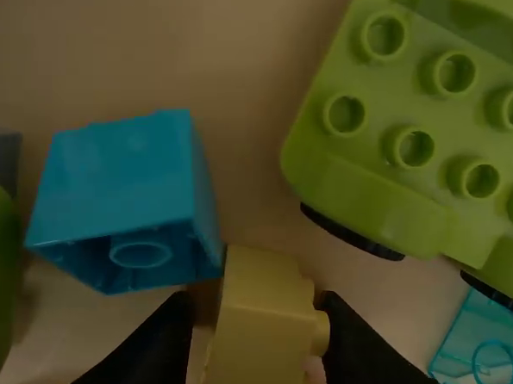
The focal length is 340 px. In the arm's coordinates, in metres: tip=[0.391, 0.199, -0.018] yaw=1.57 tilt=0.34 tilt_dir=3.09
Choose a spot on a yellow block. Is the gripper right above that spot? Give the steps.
Yellow block: pixel (262, 331)
Spot straight below the gripper: (254, 310)
Error right in the picture ≈ 0.001 m
Error up in the picture ≈ 0.006 m (as if seen from straight overhead; perspective puts the point's pixel below the landing spot)
Picture right, in the arm's axes = (cos(yaw), sin(yaw)) = (cos(1.57), sin(1.57)) = (0.001, 1.000)
Picture up, in the arm's axes = (-sin(yaw), cos(yaw)) = (-1.000, 0.001)
Move = error right * picture right + error up * picture up = 0.001 * (0.001, 1.000) + 0.006 * (-1.000, 0.001) = (-0.006, 0.001) m
Goal = tip + move = (0.391, 0.199) + (-0.006, 0.001) = (0.385, 0.200) m
Distance to move = sqrt((-0.006)^2 + 0.001^2) = 0.006 m
Lined up (within 0.02 m)? 0.006 < 0.02, so yes
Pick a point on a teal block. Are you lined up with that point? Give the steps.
Teal block: pixel (129, 195)
Spot straight below the gripper: (254, 310)
Error right in the picture ≈ -0.024 m
Error up in the picture ≈ 0.037 m
Picture right, in the arm's axes = (cos(yaw), sin(yaw)) = (cos(1.57), sin(1.57)) = (0.001, 1.000)
Picture up, in the arm's axes = (-sin(yaw), cos(yaw)) = (-1.000, 0.001)
Move = error right * picture right + error up * picture up = -0.024 * (0.001, 1.000) + 0.037 * (-1.000, 0.001) = (-0.037, -0.024) m
Goal = tip + move = (0.391, 0.199) + (-0.037, -0.024) = (0.354, 0.175) m
Distance to move = sqrt((-0.037)^2 + (-0.024)^2) = 0.044 m
Lined up (within 0.02 m)? 0.044 >= 0.02, so no
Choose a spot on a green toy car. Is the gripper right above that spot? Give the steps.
Green toy car: pixel (400, 143)
Spot straight below the gripper: (254, 310)
Error right in the picture ≈ 0.030 m
Error up in the picture ≈ 0.046 m
Picture right, in the arm's axes = (cos(yaw), sin(yaw)) = (cos(1.57), sin(1.57)) = (0.001, 1.000)
Picture up, in the arm's axes = (-sin(yaw), cos(yaw)) = (-1.000, 0.001)
Move = error right * picture right + error up * picture up = 0.030 * (0.001, 1.000) + 0.046 * (-1.000, 0.001) = (-0.046, 0.030) m
Goal = tip + move = (0.391, 0.199) + (-0.046, 0.030) = (0.345, 0.229) m
Distance to move = sqrt((-0.046)^2 + 0.030^2) = 0.055 m
Lined up (within 0.02 m)? 0.055 >= 0.02, so no
